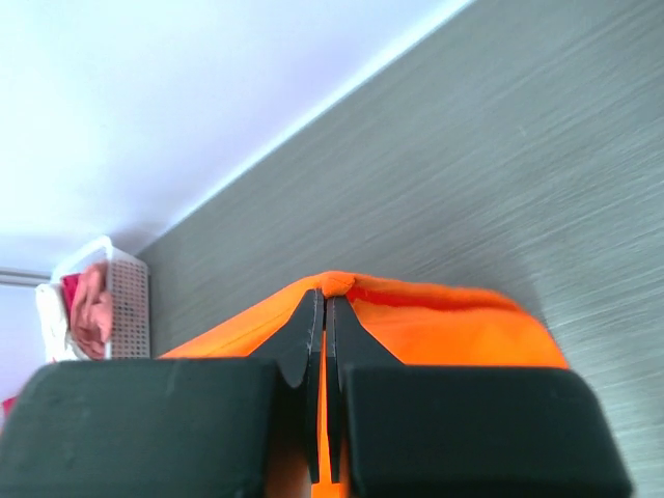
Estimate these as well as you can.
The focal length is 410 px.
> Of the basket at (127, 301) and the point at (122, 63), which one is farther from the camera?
basket at (127, 301)
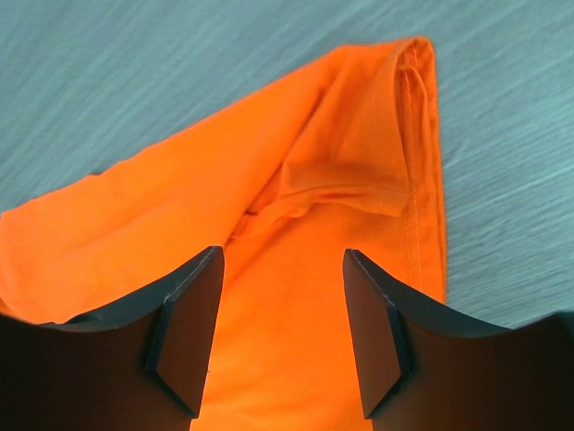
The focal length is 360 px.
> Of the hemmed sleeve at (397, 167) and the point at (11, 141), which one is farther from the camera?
point at (11, 141)
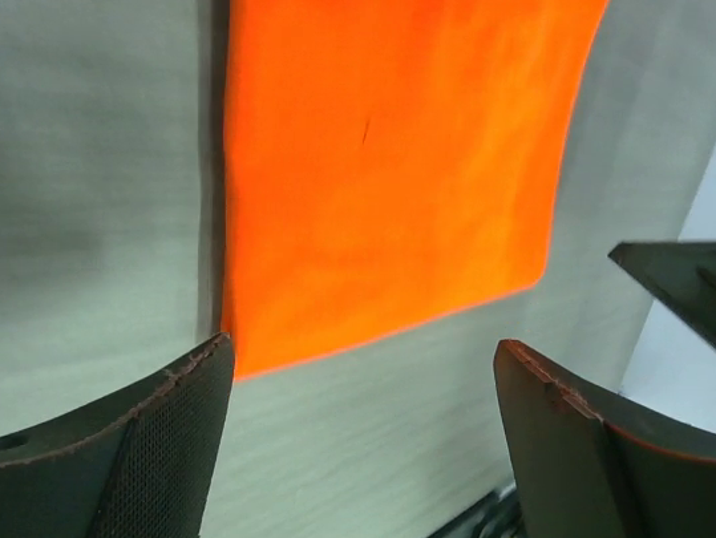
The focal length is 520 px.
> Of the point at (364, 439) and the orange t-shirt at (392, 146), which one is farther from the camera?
point at (364, 439)
